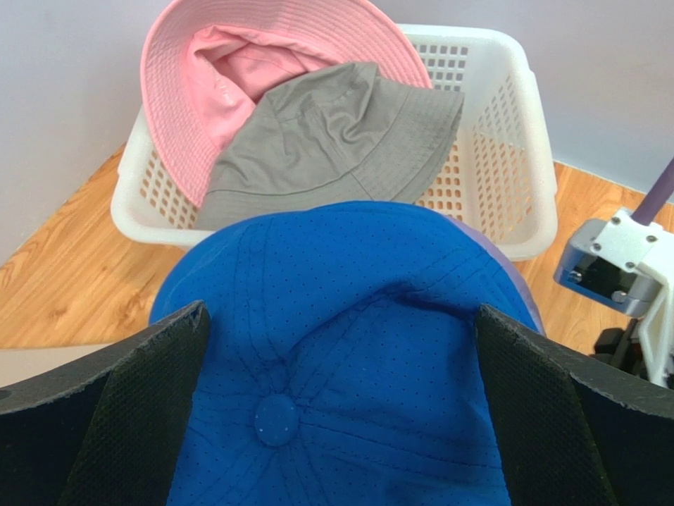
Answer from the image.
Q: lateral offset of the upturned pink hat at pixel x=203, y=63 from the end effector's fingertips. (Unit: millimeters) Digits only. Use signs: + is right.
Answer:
-133
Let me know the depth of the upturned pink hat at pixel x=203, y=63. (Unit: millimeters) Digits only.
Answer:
426
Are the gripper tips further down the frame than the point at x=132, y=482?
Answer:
no
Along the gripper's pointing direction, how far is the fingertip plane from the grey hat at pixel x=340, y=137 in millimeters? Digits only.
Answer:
309
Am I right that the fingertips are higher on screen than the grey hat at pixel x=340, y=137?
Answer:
no
